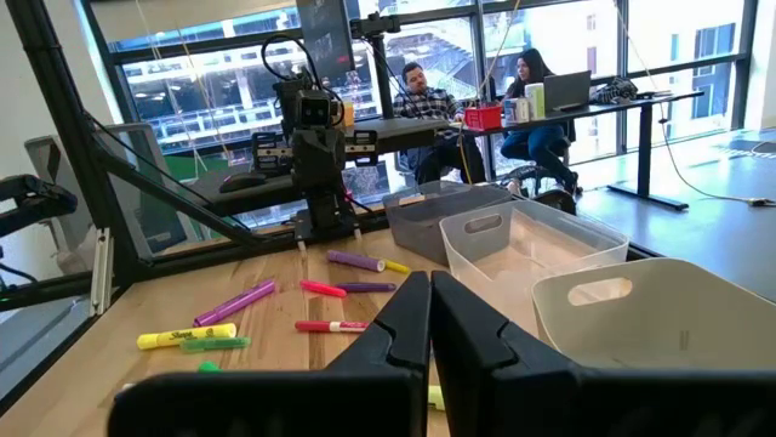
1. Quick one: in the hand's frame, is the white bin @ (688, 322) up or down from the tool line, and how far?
0.139m down
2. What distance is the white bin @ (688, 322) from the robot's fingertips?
approximately 0.326m
